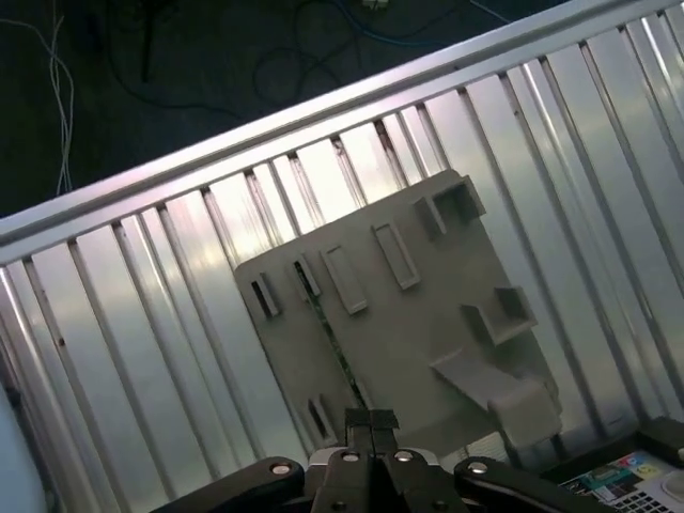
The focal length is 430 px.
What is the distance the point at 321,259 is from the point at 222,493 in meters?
0.26

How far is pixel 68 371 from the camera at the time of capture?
352mm

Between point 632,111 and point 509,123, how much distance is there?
11.3 centimetres

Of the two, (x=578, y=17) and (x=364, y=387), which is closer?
(x=364, y=387)

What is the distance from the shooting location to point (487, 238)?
0.36m

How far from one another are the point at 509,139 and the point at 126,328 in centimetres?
36.6

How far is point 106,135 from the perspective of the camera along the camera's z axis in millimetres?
1175

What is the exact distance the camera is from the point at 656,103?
375mm

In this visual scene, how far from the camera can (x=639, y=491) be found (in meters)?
0.30

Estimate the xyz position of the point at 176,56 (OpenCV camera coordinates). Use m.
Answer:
(-0.461, -0.584, 1.186)

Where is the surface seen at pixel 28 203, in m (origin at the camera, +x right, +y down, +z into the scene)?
(-0.870, -0.165, 1.168)

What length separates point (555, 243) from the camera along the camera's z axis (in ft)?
1.21

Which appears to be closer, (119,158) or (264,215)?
(264,215)

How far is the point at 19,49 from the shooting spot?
1178 millimetres

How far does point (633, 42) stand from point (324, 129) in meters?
0.29

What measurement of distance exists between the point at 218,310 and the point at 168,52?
1.11 metres

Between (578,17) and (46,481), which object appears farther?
(578,17)

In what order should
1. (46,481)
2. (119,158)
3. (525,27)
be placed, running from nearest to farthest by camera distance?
(46,481) → (525,27) → (119,158)

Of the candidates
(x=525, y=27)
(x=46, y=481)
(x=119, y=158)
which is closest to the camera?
(x=46, y=481)

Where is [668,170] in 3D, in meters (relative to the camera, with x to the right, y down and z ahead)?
(0.293, -0.082, 0.373)

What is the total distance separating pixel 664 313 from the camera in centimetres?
36.8

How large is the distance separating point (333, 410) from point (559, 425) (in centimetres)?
18.0

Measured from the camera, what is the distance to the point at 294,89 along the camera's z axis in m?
1.20
